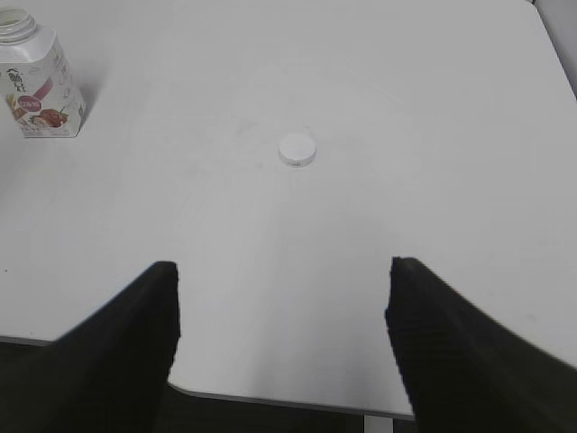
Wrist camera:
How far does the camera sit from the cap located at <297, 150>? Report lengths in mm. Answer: 456 millimetres
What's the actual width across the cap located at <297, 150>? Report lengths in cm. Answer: 4.0 centimetres
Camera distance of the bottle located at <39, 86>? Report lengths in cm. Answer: 40.0 centimetres
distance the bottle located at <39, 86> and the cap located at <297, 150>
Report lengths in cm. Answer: 24.4 centimetres
